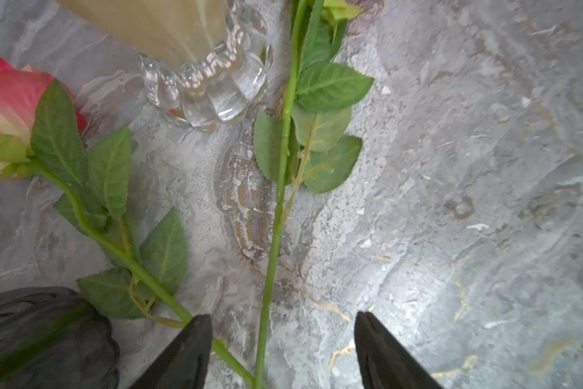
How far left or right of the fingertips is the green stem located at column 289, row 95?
right 0.4cm

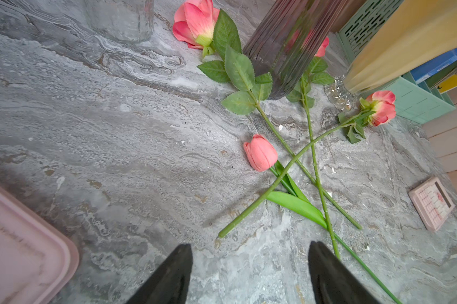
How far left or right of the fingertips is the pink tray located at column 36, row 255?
left 13.8cm

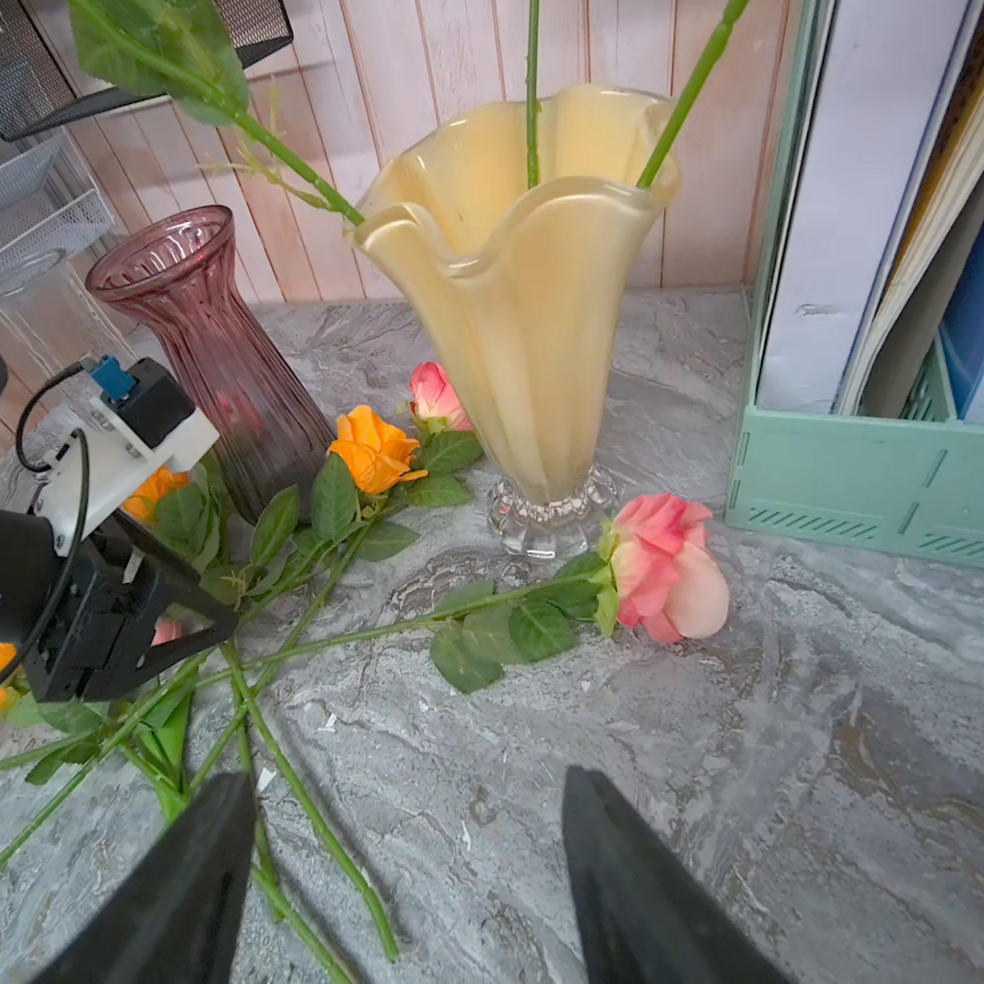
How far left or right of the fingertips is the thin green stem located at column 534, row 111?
right 6.0cm

